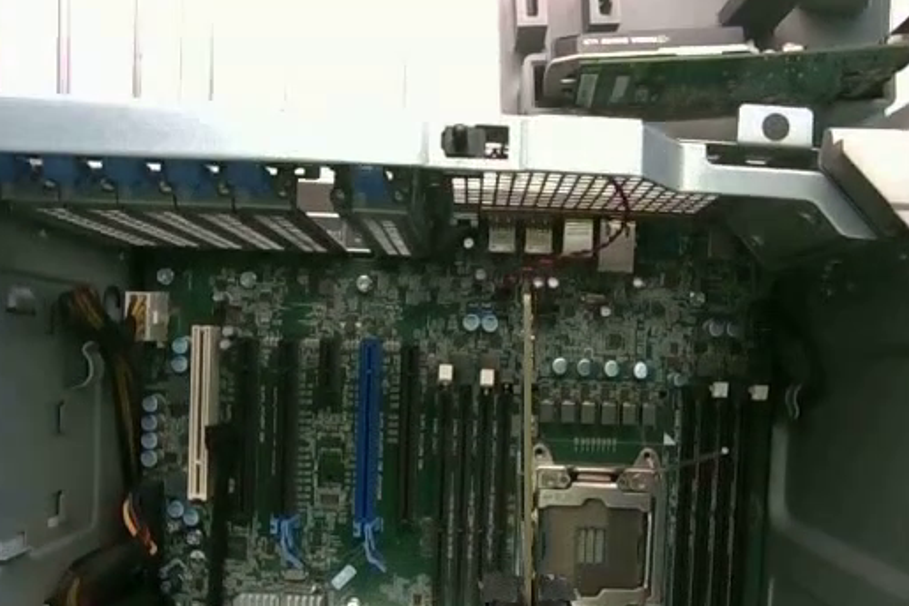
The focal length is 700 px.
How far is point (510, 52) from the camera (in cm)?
36.1
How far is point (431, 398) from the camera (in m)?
0.354
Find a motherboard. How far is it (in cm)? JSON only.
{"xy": [373, 428], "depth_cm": 35.1}
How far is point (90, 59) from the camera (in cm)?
36.3
